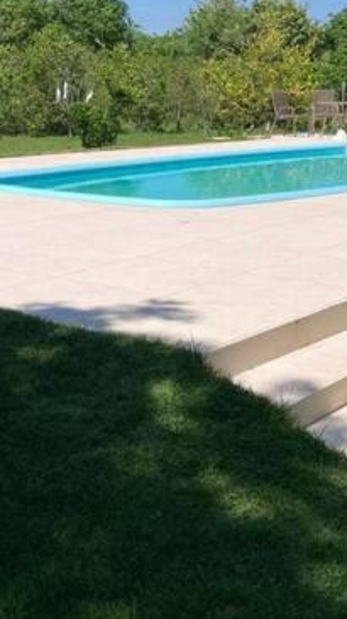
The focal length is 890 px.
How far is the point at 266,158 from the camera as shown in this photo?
47.1ft

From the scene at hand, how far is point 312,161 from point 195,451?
11.9 metres

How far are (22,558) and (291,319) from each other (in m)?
1.94

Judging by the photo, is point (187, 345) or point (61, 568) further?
point (187, 345)

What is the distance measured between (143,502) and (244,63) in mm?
17357

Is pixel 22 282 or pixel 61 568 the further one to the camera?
pixel 22 282

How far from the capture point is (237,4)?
127 feet

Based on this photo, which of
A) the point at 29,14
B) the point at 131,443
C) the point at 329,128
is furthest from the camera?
the point at 29,14

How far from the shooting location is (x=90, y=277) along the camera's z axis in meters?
4.85

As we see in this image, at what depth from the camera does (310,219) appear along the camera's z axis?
7055 millimetres

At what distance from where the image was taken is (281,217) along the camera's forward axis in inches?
280

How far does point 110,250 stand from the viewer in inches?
222

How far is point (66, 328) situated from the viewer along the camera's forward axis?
380 cm

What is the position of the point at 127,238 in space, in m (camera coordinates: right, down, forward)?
(-0.31, -0.48, 6.08)

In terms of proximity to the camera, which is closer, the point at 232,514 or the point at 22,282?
the point at 232,514

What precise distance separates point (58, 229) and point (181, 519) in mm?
4072

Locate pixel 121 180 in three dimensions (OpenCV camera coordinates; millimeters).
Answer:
(-692, -1703, 11794)

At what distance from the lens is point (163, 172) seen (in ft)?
41.2

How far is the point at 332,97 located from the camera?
17.8 m

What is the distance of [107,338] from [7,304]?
2.59 feet

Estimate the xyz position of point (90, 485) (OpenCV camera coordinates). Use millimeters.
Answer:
(-244, 520, 2690)

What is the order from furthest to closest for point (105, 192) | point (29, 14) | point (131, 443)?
point (29, 14), point (105, 192), point (131, 443)

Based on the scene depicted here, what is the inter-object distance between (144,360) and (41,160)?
8.64 metres
